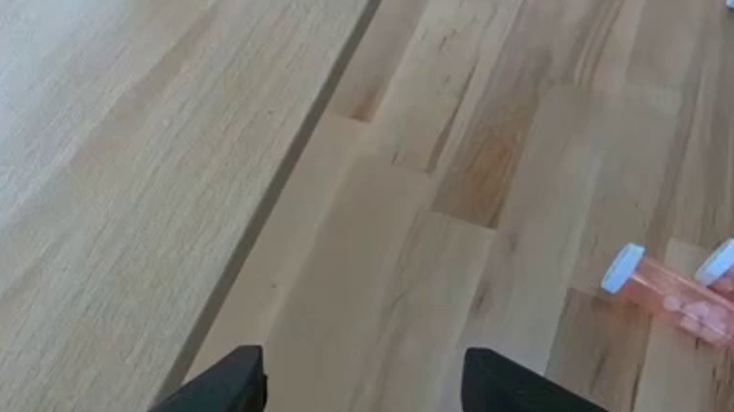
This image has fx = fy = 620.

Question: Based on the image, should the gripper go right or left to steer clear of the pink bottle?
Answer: Left

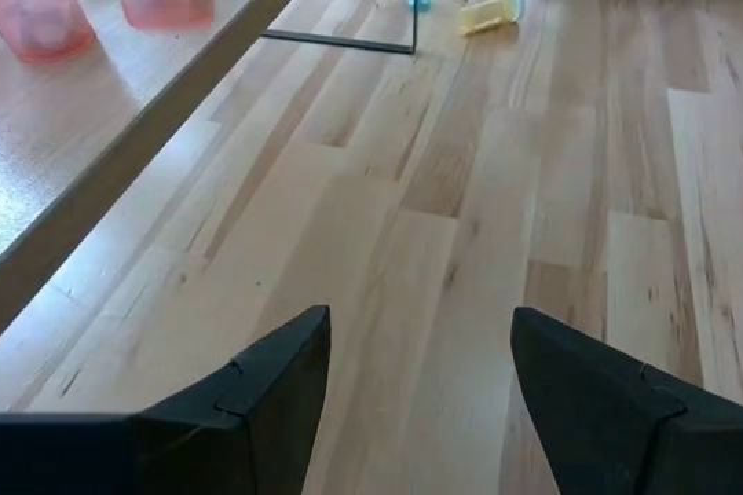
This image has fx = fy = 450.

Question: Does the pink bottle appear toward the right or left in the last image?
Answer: Left

